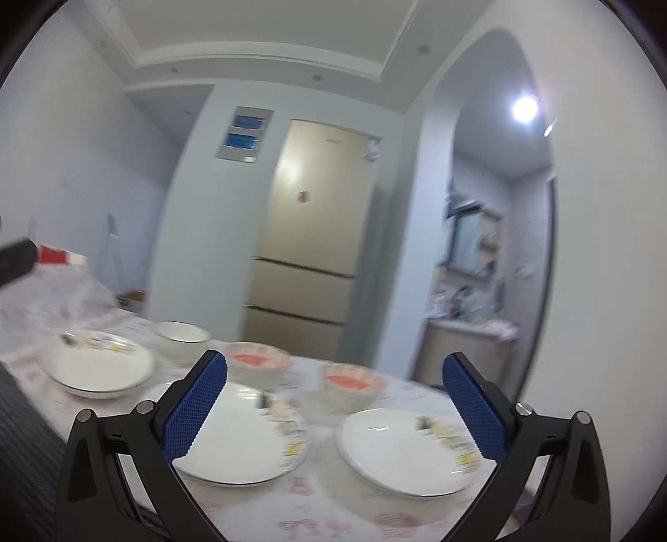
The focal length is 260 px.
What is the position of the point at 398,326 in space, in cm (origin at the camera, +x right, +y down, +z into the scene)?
(37.5, 27.6, 141.5)

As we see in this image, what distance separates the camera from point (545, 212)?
4.978ft

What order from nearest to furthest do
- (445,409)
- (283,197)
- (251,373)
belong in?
(251,373) < (445,409) < (283,197)

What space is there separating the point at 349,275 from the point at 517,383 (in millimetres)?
1581

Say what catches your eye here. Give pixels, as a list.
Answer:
- pink bowls [259, 367]

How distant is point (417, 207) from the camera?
1.407 m

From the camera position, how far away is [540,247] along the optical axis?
1.548 m

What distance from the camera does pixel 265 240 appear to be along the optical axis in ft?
4.054

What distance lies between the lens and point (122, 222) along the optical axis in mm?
2277

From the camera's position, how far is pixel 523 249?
174.4 cm

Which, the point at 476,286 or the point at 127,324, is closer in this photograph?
the point at 127,324

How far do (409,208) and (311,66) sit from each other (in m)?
1.336

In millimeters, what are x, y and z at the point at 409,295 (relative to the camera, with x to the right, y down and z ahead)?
(436, 97, 1416)

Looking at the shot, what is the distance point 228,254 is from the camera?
169.1cm

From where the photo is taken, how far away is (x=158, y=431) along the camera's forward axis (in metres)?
0.054

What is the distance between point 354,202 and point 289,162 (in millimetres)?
407

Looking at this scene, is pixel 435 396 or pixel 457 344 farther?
pixel 457 344

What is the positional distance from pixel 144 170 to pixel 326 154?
107.44 inches
